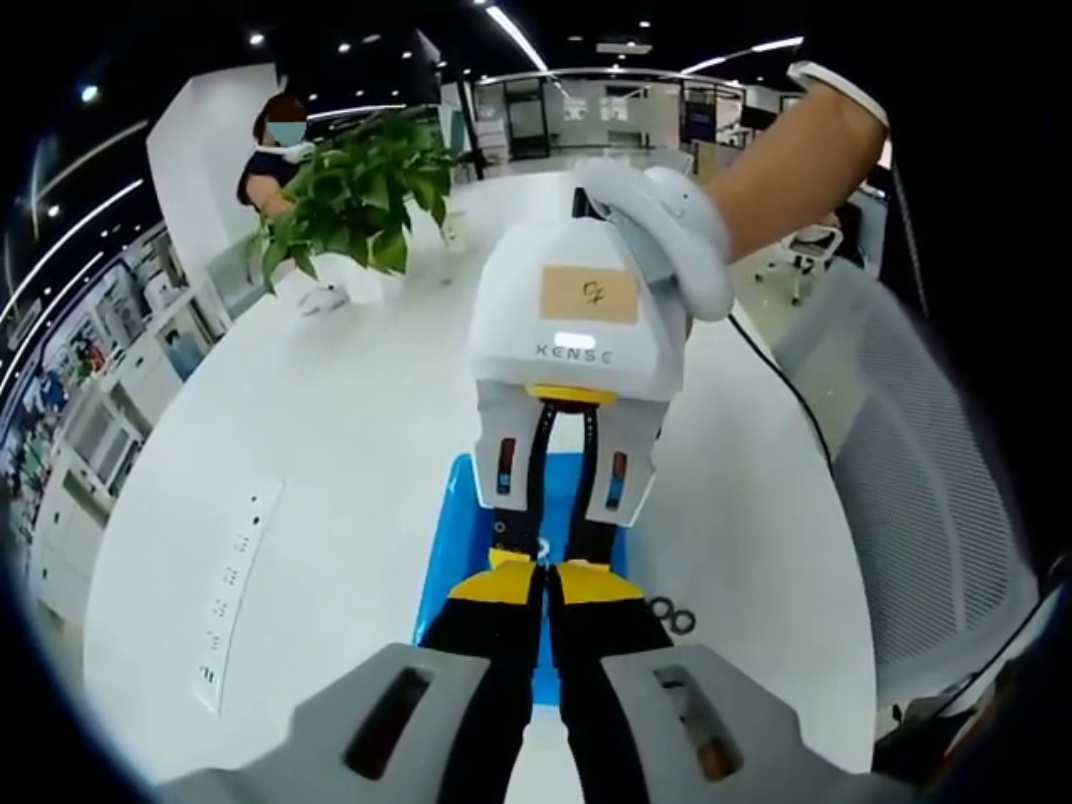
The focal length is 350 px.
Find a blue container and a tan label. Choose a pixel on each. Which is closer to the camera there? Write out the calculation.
Blue container: pixel (463, 535), depth: about 24.2 cm
Tan label: pixel (575, 293), depth: about 8.9 cm
Compare the depths: 8.9 < 24.2
Closer: tan label
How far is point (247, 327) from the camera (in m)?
0.66
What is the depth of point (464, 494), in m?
0.25
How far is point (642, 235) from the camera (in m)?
0.09
